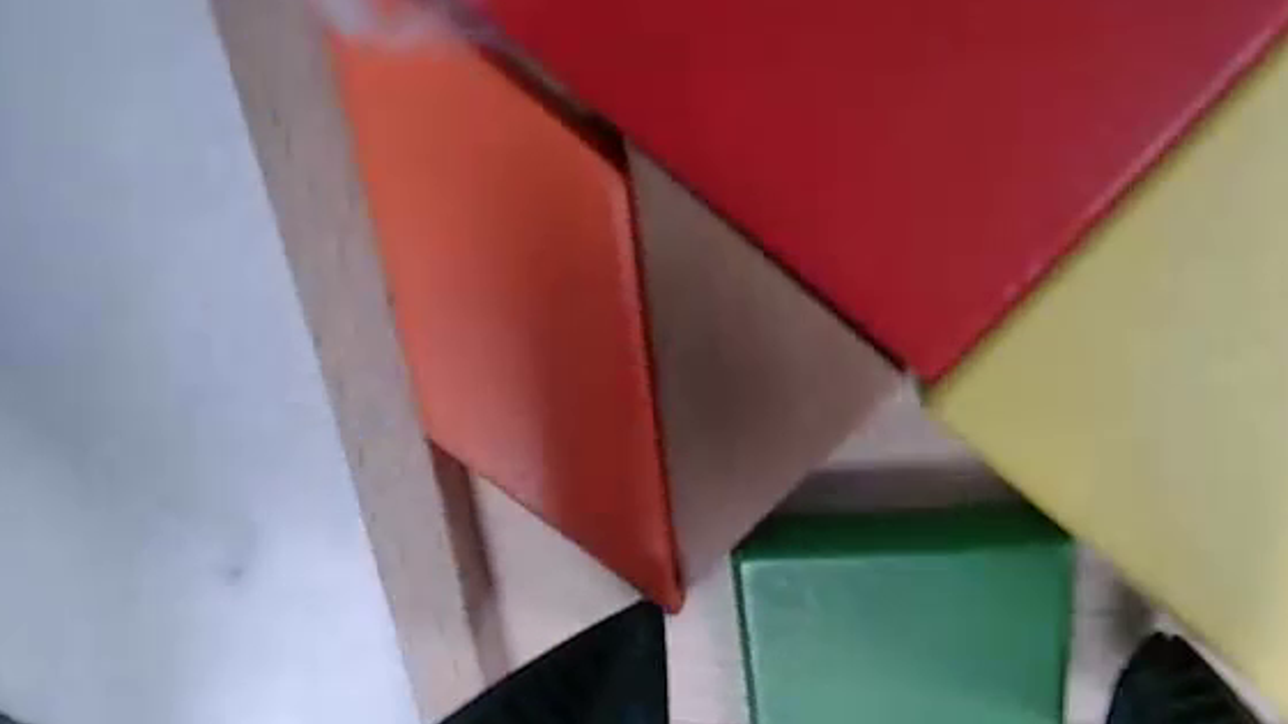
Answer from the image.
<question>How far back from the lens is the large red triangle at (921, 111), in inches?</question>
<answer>around 3.8 in</answer>
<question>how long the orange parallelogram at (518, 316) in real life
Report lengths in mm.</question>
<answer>around 56 mm</answer>
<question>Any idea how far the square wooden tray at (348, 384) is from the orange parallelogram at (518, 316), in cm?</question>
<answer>around 2.3 cm</answer>
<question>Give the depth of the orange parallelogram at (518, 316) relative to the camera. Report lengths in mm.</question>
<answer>around 111 mm</answer>
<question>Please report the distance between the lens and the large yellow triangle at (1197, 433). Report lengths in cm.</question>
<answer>around 10.9 cm</answer>
